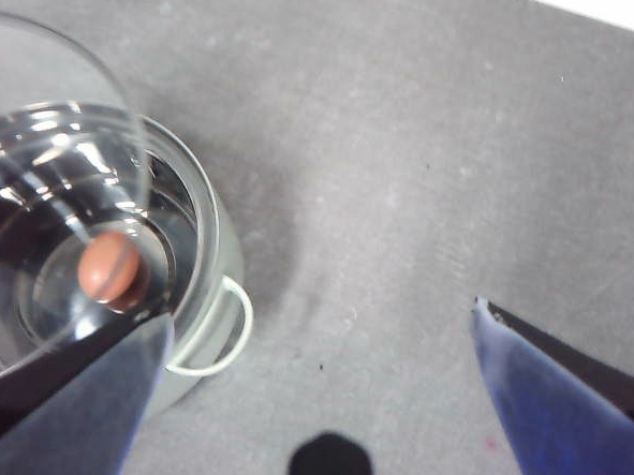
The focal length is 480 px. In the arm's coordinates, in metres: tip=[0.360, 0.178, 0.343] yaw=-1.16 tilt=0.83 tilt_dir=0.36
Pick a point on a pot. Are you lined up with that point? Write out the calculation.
Pot: at (223, 272)
Spot straight below the gripper: (296, 410)
Offset right in the picture ≈ -0.057 m
Offset up in the picture ≈ 0.079 m
Picture right, in the arm's axes = (cos(yaw), sin(yaw)) = (cos(-1.16), sin(-1.16)) = (0.399, -0.917)
Picture up, in the arm's axes = (-sin(yaw), cos(yaw)) = (0.917, 0.399)
Move = offset right × picture right + offset up × picture up = -0.057 × (0.399, -0.917) + 0.079 × (0.917, 0.399) = (0.050, 0.084) m
Target = tip + move = (0.360, 0.178) + (0.050, 0.084) = (0.410, 0.262) m
Length of the move = √(0.050² + 0.084²) = 0.098 m
Lined up (within 0.02 m)? 0.098 ≥ 0.02, so no
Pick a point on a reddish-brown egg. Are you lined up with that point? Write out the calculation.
Reddish-brown egg: at (112, 267)
Spot straight below the gripper: (296, 410)
Offset right in the picture ≈ -0.151 m
Offset up in the picture ≈ 0.096 m
Picture right, in the arm's axes = (cos(yaw), sin(yaw)) = (cos(-1.16), sin(-1.16)) = (0.399, -0.917)
Picture up, in the arm's axes = (-sin(yaw), cos(yaw)) = (0.917, 0.399)
Move = offset right × picture right + offset up × picture up = -0.151 × (0.399, -0.917) + 0.096 × (0.917, 0.399) = (0.028, 0.177) m
Target = tip + move = (0.360, 0.178) + (0.028, 0.177) = (0.388, 0.355) m
Length of the move = √(0.028² + 0.177²) = 0.179 m
Lined up (within 0.02 m)? 0.179 ≥ 0.02, so no
